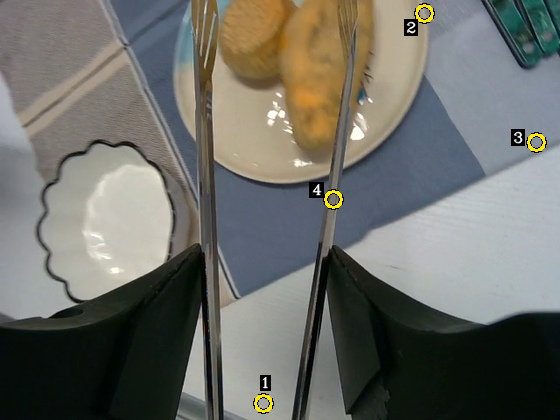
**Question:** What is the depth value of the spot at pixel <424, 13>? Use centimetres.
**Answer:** 25.0 centimetres.

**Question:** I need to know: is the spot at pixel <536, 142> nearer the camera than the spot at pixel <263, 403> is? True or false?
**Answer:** True.

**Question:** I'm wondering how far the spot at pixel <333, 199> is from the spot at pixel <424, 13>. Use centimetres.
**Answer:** 15.2 centimetres.

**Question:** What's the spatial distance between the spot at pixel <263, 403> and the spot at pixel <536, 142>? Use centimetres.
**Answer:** 28.5 centimetres.

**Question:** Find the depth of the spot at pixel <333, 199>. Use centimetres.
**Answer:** 26.5 centimetres.

